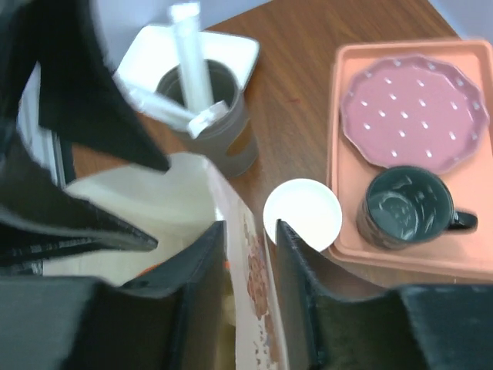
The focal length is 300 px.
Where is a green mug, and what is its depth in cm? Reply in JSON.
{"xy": [406, 210], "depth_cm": 39.7}
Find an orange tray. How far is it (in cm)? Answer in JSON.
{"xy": [463, 254], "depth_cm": 38.3}
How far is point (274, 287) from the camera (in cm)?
39.8
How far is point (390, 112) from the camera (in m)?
0.45
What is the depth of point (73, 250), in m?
0.15
